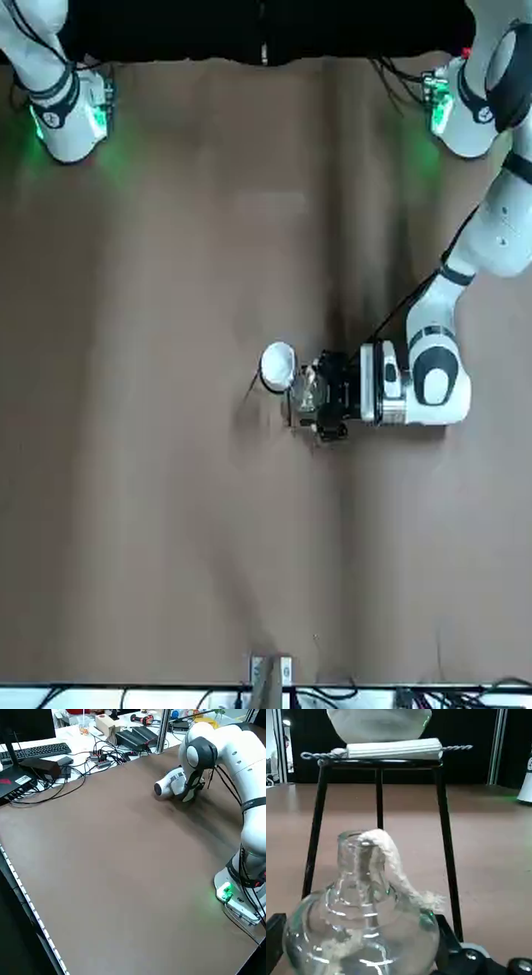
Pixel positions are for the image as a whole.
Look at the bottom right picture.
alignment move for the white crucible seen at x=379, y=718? 0.011 m to the right, 0.116 m up
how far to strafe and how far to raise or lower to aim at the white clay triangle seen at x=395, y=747 0.020 m to the right, 0.102 m up
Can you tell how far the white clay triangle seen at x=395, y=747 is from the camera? 0.135 m
